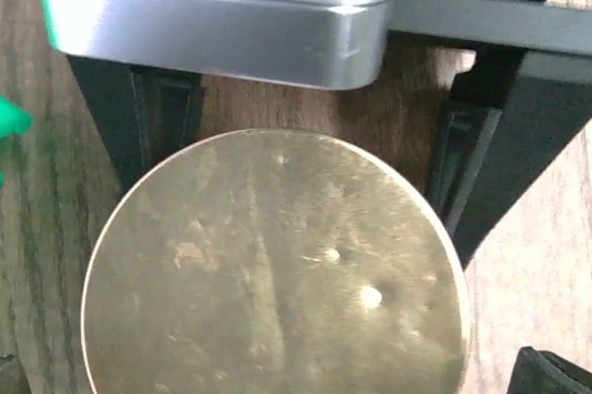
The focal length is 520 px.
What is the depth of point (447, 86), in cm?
17.5
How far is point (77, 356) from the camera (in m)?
0.177
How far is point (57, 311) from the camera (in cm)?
17.9
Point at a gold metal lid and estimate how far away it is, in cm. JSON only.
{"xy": [278, 324], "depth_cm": 11.0}
